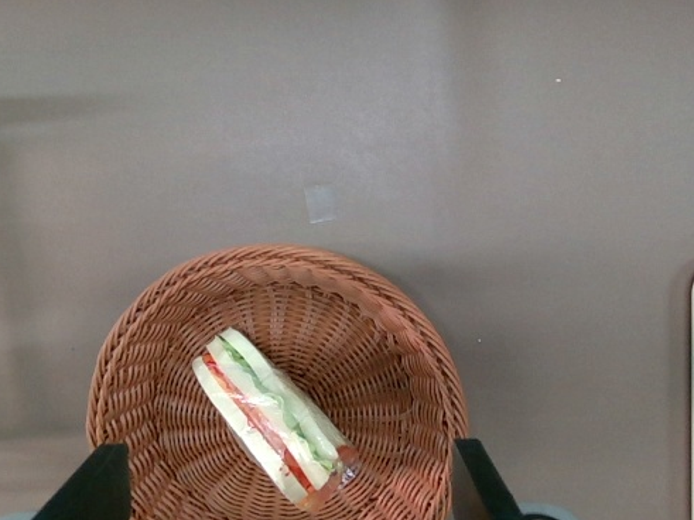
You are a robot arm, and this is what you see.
how wide the sandwich is?
Options: 5.4 centimetres | 9.7 centimetres | 17.3 centimetres | 30.7 centimetres
Answer: 5.4 centimetres
How far is the sandwich from me, looking through this camera?
Options: 18.3 centimetres | 38.3 centimetres | 80.3 centimetres
Answer: 38.3 centimetres
Compute the depth of the round reddish-brown basket in camera coordinates.
Options: 21.1 centimetres | 5.0 centimetres | 43.2 centimetres | 10.3 centimetres
Answer: 43.2 centimetres
